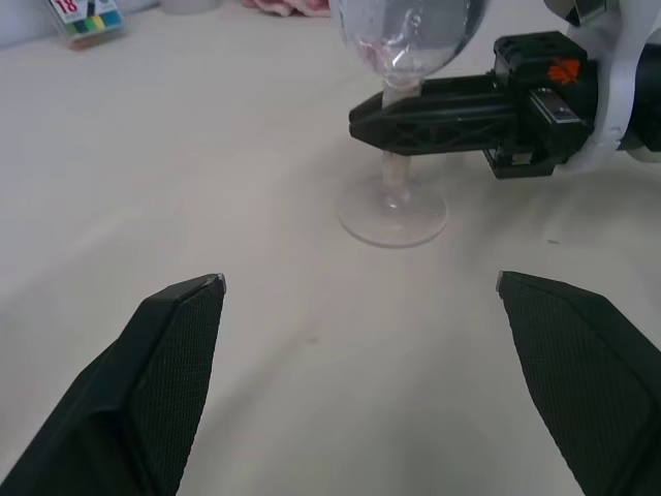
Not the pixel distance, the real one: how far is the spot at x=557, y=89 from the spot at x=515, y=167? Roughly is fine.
4 cm
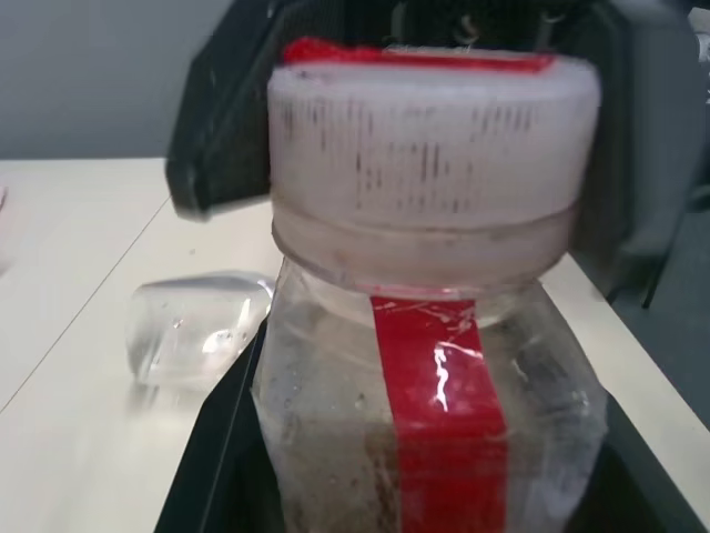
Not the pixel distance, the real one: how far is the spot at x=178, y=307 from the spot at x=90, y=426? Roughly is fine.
8 cm
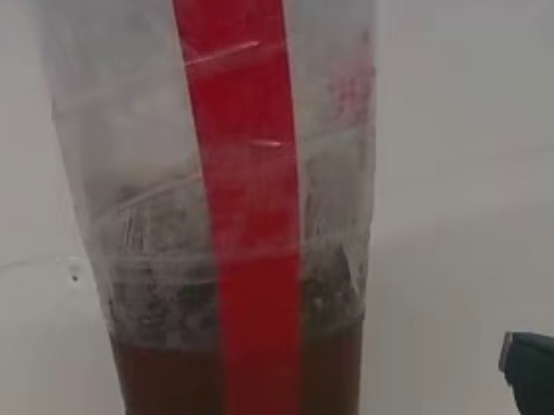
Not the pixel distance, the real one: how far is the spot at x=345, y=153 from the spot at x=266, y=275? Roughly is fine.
2 cm
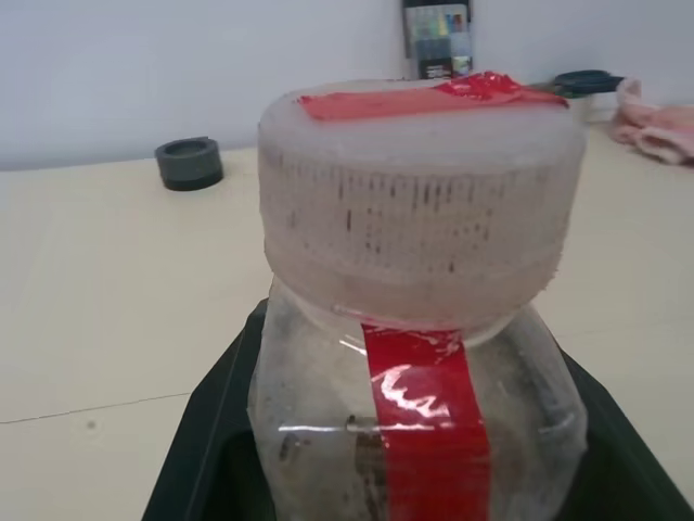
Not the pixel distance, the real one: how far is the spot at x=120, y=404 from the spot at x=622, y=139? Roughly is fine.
58 cm
